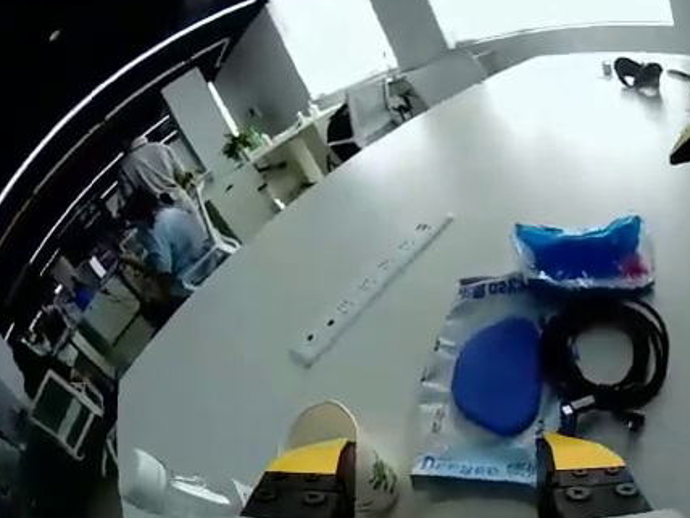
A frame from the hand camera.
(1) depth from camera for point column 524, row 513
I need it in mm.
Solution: 154
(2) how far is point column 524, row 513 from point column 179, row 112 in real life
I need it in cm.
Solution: 599.1
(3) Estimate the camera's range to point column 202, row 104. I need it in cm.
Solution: 491.7
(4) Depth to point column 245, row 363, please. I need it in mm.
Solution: 471
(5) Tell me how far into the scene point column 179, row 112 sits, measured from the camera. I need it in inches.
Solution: 186.1
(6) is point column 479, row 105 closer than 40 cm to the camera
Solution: No
